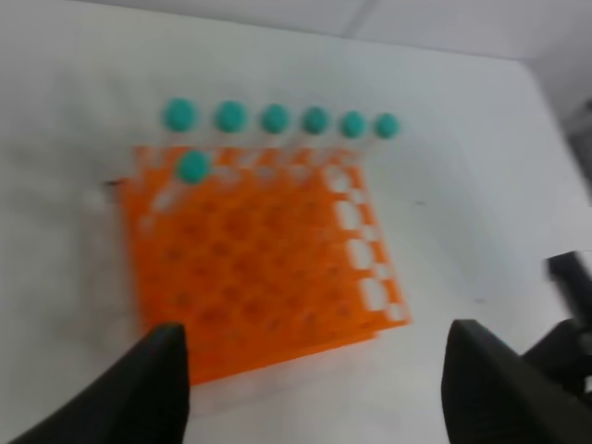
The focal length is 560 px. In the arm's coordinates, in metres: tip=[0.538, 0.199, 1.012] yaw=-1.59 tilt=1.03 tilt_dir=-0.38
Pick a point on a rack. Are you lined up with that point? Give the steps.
Rack: pixel (260, 269)
Where the gripper would land, going straight down: below the picture
Gap right in the picture: about 0.111 m
Gap up in the picture: about 0.155 m
Picture right, in the arm's axes = (cos(yaw), sin(yaw)) = (cos(-1.59), sin(-1.59)) = (-0.019, -1.000)
Picture up, in the arm's axes = (-sin(yaw), cos(yaw)) = (1.000, -0.019)
Move = gap right * picture right + gap up * picture up = 0.111 * (-0.019, -1.000) + 0.155 * (1.000, -0.019) = (0.153, -0.114) m
Goal = tip + move = (0.538, 0.199) + (0.153, -0.114) = (0.691, 0.085) m
Length of the move = sqrt(0.153^2 + (-0.114)^2) = 0.191 m
Lined up (within 0.02 m)? 0.191 >= 0.02, so no
